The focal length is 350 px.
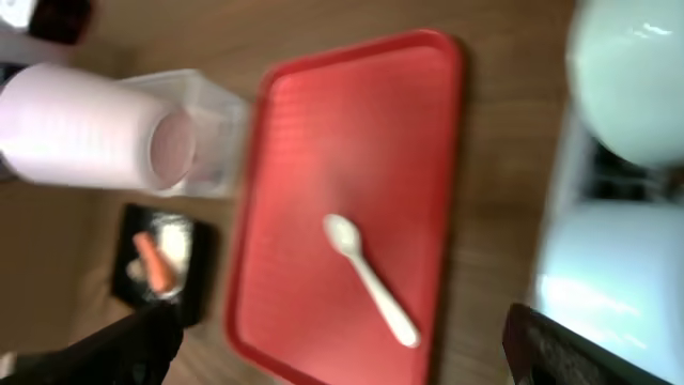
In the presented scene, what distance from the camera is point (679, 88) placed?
15.4cm

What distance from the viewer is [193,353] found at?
1.786 ft

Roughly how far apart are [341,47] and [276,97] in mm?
123

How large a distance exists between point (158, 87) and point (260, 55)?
0.20 m

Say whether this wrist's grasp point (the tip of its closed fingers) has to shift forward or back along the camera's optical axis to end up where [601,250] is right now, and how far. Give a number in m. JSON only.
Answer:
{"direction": "forward", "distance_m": 0.071}

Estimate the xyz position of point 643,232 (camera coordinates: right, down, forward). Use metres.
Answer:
(0.144, 0.019, 0.162)

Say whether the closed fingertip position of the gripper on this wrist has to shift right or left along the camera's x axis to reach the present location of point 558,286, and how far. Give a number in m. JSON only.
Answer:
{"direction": "right", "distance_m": 0.108}

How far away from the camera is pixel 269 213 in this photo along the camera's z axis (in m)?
0.48

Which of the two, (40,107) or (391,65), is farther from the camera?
(391,65)

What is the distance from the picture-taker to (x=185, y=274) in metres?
0.53

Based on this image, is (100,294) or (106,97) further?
(100,294)

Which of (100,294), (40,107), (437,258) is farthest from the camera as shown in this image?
(100,294)

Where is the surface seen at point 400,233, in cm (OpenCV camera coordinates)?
(6.4, 4.4, 36.0)

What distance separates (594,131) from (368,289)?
0.25 m

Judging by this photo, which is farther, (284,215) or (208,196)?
(208,196)

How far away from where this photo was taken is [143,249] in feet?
2.06

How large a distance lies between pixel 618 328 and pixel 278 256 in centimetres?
37.1

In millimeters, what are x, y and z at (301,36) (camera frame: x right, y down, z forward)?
(-53, -223, 497)

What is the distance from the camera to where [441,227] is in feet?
1.10

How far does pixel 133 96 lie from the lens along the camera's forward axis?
0.771 feet

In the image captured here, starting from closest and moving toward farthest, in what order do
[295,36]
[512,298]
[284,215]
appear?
[512,298], [284,215], [295,36]

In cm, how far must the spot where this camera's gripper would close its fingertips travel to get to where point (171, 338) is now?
4.5

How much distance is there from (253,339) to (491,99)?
40.9 cm

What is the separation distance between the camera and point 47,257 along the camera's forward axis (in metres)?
0.82

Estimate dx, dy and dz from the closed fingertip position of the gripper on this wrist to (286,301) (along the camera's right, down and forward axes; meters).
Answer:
(-0.065, 0.104, 0.344)

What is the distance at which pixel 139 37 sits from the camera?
2.693 feet

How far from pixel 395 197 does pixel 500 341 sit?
16.3 cm
